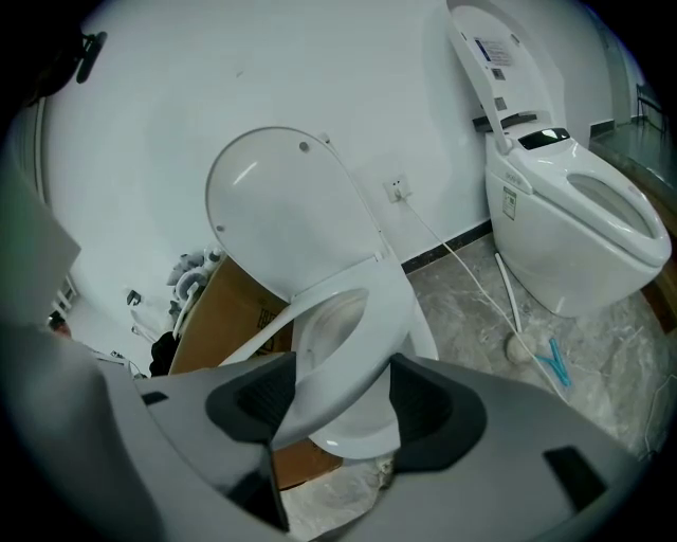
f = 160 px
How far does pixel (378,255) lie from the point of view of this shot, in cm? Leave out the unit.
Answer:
39.2
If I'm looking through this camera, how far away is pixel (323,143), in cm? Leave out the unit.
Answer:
23.9
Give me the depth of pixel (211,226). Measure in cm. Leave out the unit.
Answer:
32.8
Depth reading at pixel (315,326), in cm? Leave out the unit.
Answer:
43.7
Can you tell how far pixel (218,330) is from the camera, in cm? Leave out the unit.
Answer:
35.4
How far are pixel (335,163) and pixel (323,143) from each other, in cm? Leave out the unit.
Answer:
4.4
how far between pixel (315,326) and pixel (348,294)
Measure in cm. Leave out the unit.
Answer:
13.9
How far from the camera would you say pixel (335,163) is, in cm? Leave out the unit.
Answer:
26.4
